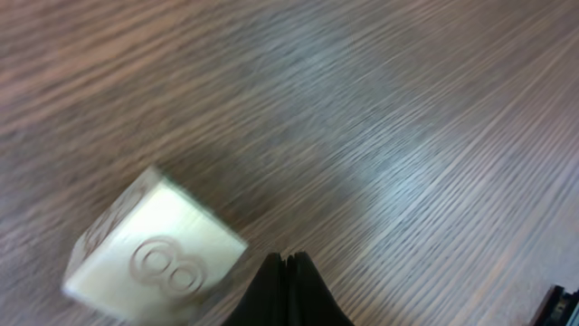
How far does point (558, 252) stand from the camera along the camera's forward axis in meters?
0.28

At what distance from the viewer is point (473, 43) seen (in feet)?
0.56

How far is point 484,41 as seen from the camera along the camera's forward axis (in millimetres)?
177

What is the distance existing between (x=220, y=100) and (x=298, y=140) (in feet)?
0.11

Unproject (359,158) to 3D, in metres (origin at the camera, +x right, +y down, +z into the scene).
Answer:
(0.032, -0.003, 0.137)

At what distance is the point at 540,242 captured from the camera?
257 millimetres

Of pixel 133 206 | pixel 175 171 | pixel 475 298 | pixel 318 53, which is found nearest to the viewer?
pixel 133 206

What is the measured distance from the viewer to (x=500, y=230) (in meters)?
0.22

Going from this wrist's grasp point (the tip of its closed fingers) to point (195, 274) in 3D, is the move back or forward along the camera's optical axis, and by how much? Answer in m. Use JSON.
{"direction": "back", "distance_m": 0.021}

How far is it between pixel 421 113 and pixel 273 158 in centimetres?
9.0

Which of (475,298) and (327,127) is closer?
(327,127)

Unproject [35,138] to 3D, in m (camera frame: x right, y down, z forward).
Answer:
(-0.068, -0.007, 0.078)

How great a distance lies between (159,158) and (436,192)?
0.491ft

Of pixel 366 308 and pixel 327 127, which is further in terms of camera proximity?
pixel 366 308

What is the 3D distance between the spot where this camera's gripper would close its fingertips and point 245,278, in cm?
2.8

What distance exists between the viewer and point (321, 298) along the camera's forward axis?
0.211ft

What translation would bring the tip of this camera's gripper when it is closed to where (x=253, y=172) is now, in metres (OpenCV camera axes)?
(-0.013, -0.030, 0.015)

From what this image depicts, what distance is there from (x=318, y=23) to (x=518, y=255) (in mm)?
252

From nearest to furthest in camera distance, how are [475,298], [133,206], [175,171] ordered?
1. [133,206]
2. [175,171]
3. [475,298]

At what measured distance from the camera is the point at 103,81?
0.08 metres

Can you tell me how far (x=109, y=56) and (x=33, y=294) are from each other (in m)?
0.07

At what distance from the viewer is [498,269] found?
223 millimetres

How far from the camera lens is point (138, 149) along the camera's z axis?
90 mm

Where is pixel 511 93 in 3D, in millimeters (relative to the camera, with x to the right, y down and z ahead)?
(154, -48, 201)

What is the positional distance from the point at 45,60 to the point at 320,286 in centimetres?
9.2

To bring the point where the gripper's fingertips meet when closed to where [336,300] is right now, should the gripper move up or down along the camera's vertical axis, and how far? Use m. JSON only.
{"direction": "down", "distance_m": 0.032}

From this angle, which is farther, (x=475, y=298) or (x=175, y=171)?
(x=475, y=298)
